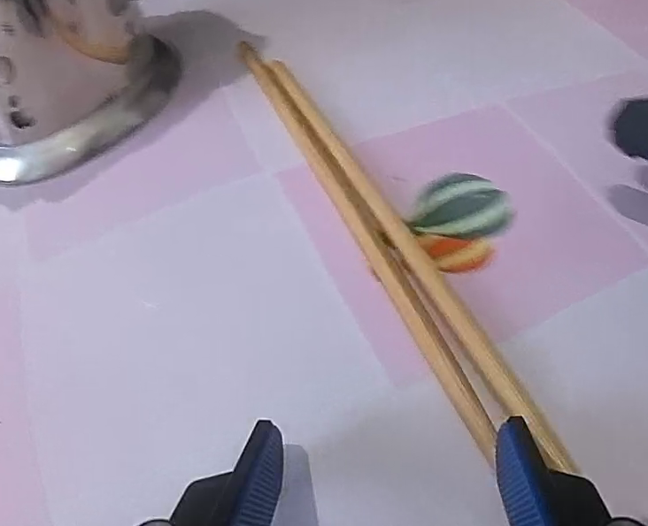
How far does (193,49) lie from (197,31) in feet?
0.07

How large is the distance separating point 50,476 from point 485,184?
167 millimetres

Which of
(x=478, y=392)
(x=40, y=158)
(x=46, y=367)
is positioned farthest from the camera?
(x=40, y=158)

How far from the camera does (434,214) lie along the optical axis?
0.17m

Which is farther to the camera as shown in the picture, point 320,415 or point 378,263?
point 378,263

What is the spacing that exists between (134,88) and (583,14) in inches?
9.47

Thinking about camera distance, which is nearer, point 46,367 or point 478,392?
point 478,392

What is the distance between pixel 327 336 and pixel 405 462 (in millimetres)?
42

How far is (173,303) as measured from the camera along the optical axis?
0.16m

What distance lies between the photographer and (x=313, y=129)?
207 millimetres

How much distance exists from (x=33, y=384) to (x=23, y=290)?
0.04 m

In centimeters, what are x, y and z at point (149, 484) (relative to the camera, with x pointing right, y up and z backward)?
(-4.7, -5.6, -12.8)

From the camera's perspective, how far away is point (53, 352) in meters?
0.16

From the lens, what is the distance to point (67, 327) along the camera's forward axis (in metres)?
0.16

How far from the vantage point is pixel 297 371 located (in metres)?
0.14

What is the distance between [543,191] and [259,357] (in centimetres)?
11.0

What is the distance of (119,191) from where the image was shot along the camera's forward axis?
200 millimetres

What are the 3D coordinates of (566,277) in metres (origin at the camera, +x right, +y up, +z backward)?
(0.073, -0.004, -0.154)

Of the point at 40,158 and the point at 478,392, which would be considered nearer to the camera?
the point at 478,392

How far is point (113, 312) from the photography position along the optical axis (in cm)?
16.5

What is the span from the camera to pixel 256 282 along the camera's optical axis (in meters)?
0.17

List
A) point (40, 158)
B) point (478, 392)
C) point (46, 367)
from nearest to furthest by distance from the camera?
point (478, 392), point (46, 367), point (40, 158)

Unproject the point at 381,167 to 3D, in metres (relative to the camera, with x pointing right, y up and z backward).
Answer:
(0.020, 0.034, -0.191)
